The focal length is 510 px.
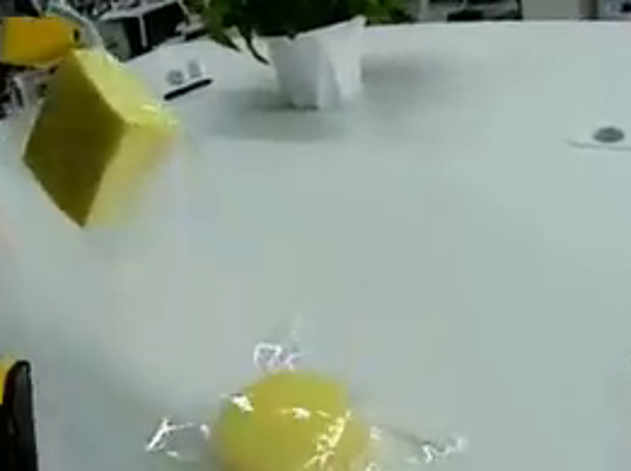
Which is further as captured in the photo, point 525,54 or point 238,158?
point 525,54

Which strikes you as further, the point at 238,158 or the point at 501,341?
the point at 238,158

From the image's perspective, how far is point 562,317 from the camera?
1.050 feet

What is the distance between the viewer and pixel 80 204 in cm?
27.2

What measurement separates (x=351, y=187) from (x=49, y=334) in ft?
1.14

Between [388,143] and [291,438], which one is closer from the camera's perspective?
[291,438]

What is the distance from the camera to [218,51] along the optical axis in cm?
142.5

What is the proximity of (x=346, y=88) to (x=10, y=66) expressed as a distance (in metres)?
0.59

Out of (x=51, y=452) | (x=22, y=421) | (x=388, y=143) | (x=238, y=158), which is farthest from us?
(x=238, y=158)

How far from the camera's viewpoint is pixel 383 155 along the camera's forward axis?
23.41 inches

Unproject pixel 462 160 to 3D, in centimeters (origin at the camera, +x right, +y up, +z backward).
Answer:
(16.1, 7.9, -53.6)

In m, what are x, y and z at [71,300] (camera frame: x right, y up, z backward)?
(-0.245, -0.074, -0.473)

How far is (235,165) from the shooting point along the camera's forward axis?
667 mm

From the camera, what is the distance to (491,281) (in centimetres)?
37.2

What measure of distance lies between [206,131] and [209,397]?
0.56 meters

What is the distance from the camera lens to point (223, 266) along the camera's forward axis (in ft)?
1.55

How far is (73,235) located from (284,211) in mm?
281

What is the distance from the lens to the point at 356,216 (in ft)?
1.62

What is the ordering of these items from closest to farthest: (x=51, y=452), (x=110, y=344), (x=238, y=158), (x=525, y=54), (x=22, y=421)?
(x=22, y=421)
(x=51, y=452)
(x=110, y=344)
(x=238, y=158)
(x=525, y=54)

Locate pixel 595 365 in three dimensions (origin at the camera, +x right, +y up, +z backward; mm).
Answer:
(171, -89, -277)

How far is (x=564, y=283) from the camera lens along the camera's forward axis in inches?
13.55

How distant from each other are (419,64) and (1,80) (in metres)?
0.76

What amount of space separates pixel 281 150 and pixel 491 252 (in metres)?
0.36
